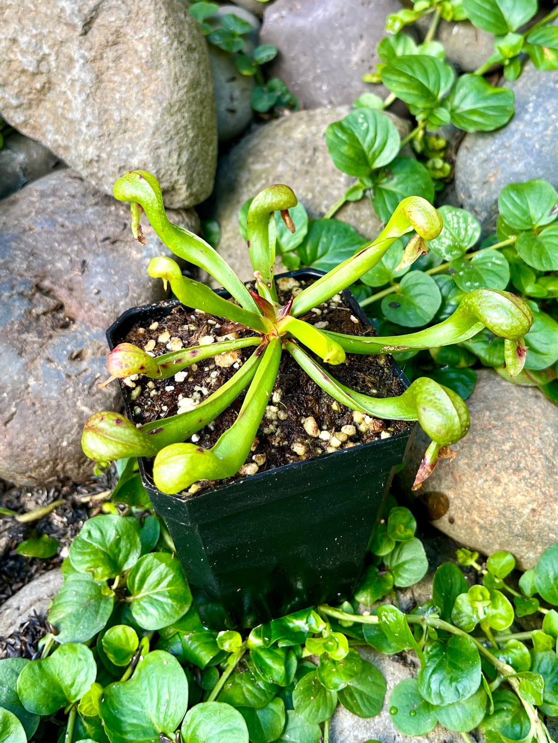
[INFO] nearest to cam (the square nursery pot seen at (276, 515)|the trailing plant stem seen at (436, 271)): The square nursery pot.
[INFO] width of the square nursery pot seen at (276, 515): 9.0cm.
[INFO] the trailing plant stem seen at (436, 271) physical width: 0.2cm.
